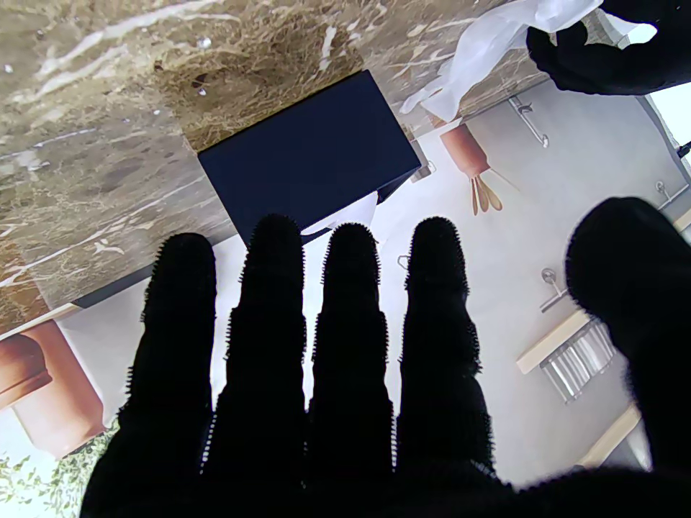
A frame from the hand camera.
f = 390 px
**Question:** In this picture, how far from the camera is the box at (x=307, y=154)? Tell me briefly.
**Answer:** The camera is separated from the box at (x=307, y=154) by 25.2 centimeters.

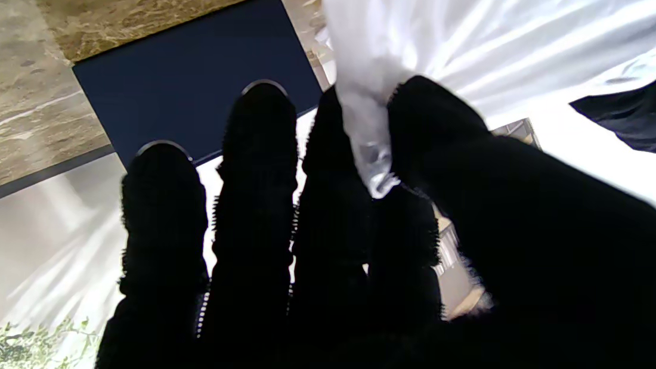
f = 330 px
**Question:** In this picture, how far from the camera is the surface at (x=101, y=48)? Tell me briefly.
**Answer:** The camera is separated from the surface at (x=101, y=48) by 16.9 centimeters.

